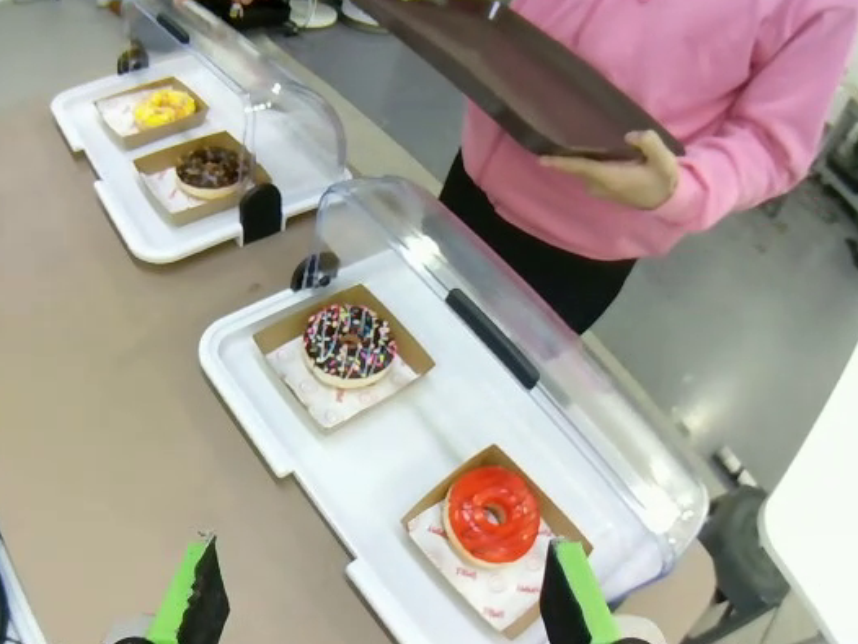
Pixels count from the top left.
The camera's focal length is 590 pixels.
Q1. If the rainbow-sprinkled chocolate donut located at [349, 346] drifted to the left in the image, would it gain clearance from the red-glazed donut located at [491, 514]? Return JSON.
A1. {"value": "yes"}

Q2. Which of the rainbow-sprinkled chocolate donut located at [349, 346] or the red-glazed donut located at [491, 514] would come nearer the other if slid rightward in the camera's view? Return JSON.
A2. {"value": "the rainbow-sprinkled chocolate donut"}

